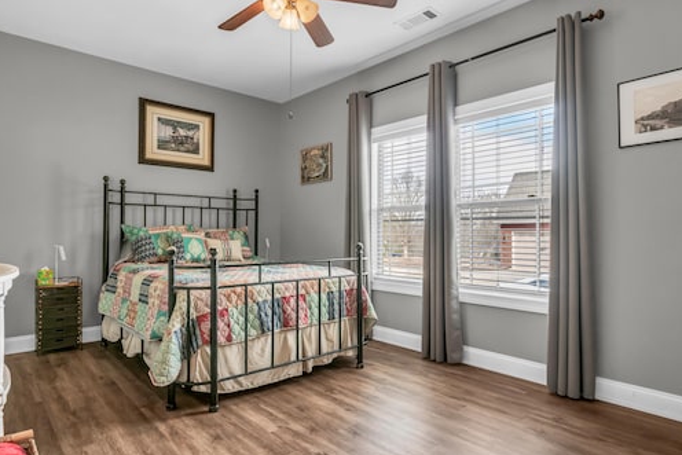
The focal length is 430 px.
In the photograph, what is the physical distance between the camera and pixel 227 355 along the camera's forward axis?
8.78 ft

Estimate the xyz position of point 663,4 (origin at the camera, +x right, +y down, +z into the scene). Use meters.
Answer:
(1.85, -1.28, 2.49)

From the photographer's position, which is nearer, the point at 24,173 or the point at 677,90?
the point at 677,90

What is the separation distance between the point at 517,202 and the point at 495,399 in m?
1.40

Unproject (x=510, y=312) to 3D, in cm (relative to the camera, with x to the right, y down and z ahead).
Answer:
(125, 63, 318)

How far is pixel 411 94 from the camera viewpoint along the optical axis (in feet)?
12.9

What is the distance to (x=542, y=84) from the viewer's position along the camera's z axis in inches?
119

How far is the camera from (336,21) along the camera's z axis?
3.44 m

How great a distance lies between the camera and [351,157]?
428 cm

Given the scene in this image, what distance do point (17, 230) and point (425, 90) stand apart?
374cm

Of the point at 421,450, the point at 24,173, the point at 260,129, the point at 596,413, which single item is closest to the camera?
the point at 421,450

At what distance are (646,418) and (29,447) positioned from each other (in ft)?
9.50

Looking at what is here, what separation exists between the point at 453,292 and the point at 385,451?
5.24 feet

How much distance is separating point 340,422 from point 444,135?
7.52 feet

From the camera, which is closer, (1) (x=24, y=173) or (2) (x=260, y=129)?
(1) (x=24, y=173)

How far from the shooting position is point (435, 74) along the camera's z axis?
3544 millimetres

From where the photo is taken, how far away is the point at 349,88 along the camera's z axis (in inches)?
178

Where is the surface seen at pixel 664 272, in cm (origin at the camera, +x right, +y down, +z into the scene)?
(185, 26, 248)

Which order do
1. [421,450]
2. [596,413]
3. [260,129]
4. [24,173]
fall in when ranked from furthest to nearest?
1. [260,129]
2. [24,173]
3. [596,413]
4. [421,450]

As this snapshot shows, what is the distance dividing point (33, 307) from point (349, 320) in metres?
2.76

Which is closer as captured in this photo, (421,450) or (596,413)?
(421,450)

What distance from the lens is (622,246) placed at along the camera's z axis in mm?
2639

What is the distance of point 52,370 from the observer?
318cm
